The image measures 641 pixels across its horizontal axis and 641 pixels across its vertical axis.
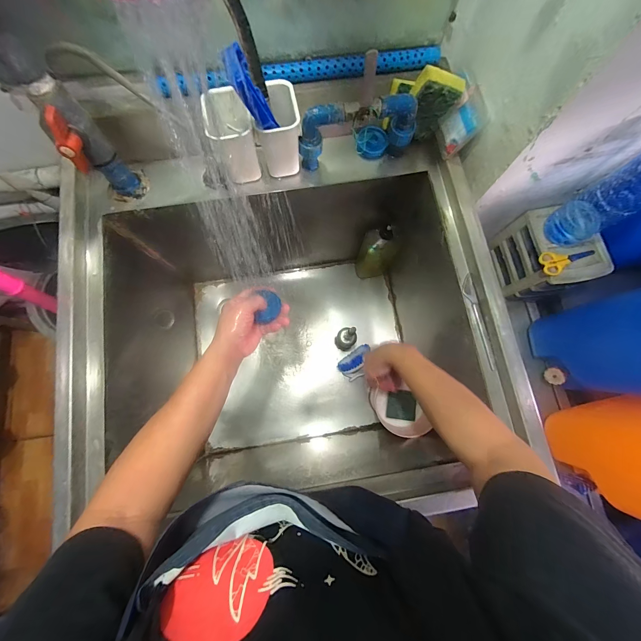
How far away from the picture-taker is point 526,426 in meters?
0.430

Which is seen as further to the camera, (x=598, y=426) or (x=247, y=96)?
(x=598, y=426)

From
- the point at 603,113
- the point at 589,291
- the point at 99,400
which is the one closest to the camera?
the point at 603,113

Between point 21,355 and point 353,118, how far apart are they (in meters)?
1.854

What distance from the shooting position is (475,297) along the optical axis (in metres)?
0.495

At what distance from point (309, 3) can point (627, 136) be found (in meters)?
0.521

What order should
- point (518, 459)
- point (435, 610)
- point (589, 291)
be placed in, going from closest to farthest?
point (435, 610) → point (518, 459) → point (589, 291)

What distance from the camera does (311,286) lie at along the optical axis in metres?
0.943

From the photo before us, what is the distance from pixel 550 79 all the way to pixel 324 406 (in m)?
0.803

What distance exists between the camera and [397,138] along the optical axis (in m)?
0.509

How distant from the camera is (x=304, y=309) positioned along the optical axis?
0.921m

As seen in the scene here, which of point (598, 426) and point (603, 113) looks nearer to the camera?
point (603, 113)

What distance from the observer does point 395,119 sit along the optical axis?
501 mm

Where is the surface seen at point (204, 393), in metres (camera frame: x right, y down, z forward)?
(-0.152, 0.096, 0.373)

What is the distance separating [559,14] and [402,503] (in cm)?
65.4

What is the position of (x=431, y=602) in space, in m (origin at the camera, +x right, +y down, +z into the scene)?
(0.070, 0.179, 0.180)

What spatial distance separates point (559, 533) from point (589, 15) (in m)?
0.512

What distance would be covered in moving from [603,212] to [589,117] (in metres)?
0.209

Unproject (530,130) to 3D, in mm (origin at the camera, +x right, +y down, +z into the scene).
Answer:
(293, -265, 394)

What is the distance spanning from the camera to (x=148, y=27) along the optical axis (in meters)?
0.422

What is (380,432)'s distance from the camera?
813 mm

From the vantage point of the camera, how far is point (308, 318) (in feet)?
2.969

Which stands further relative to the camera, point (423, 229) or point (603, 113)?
point (423, 229)
